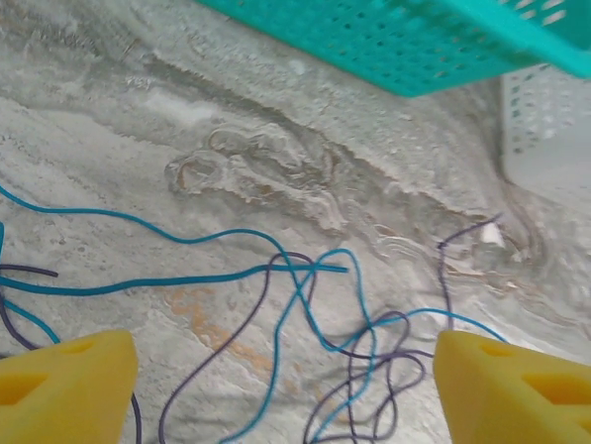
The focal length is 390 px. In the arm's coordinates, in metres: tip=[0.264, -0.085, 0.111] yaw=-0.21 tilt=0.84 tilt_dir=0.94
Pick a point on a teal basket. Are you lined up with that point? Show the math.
Teal basket: at (418, 32)
Where the gripper would land if it went straight down: (197, 340)
Gap right in the picture ≈ 0.082 m
Gap up in the picture ≈ 0.142 m
Picture right, in the arm's axes = (cos(yaw), sin(yaw)) = (cos(-0.21), sin(-0.21)) = (0.978, -0.208)
Picture up, in the arm's axes = (-sin(yaw), cos(yaw)) = (0.208, 0.978)
Move = gap right × picture right + gap up × picture up = 0.082 × (0.978, -0.208) + 0.142 × (0.208, 0.978) = (0.110, 0.122) m
New position = tip + move = (0.264, -0.085) + (0.110, 0.122) = (0.374, 0.037) m
Length of the move = √(0.110² + 0.122²) = 0.164 m
Lined up (within 0.02 m)? 0.164 ≥ 0.02, so no
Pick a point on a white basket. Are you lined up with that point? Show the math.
White basket: at (545, 101)
Where the gripper would land if it went straight down: (197, 340)
Gap right in the picture ≈ 0.209 m
Gap up in the picture ≈ 0.147 m
Picture right, in the arm's axes = (cos(yaw), sin(yaw)) = (cos(-0.21), sin(-0.21)) = (0.978, -0.208)
Picture up, in the arm's axes = (-sin(yaw), cos(yaw)) = (0.208, 0.978)
Move = gap right × picture right + gap up × picture up = 0.209 × (0.978, -0.208) + 0.147 × (0.208, 0.978) = (0.235, 0.100) m
New position = tip + move = (0.264, -0.085) + (0.235, 0.100) = (0.499, 0.015) m
Length of the move = √(0.235² + 0.100²) = 0.255 m
Lined up (within 0.02 m)? 0.255 ≥ 0.02, so no
